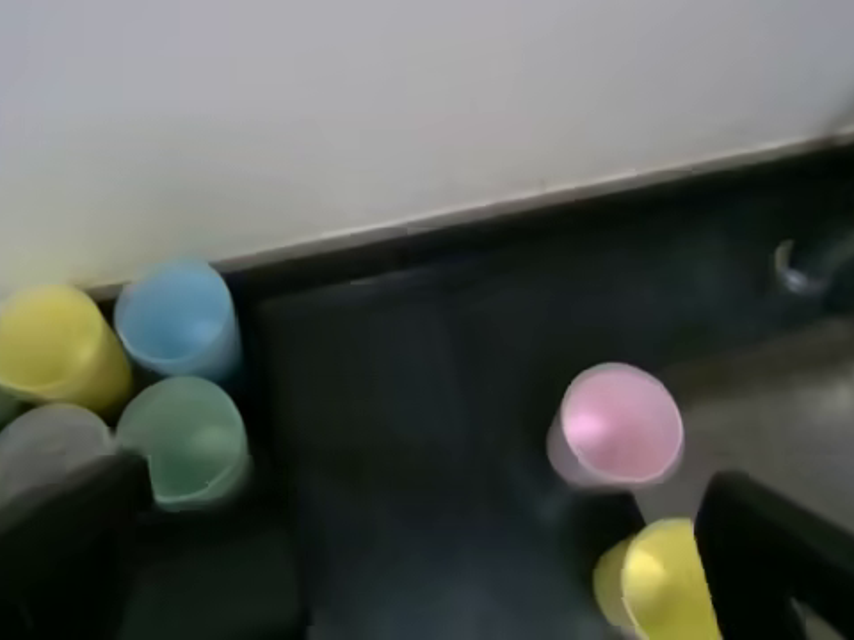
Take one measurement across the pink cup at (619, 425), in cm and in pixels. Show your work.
True size ≈ 7.8 cm
Edge pixels: (582, 464), (661, 384)
Size in the image = √((661 - 582)² + (464 - 384)²) = 112 px
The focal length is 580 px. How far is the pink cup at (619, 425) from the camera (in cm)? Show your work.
Depth = focal length × true size / size in the image = 580 × 7.8 / 112 = 40.4 cm
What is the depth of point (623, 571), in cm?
33.6
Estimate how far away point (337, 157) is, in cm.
37.7
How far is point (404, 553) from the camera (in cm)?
40.5
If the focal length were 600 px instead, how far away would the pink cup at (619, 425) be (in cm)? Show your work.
Depth = focal length × true size / size in the image = 600 × 7.8 / 112 = 41.8 cm
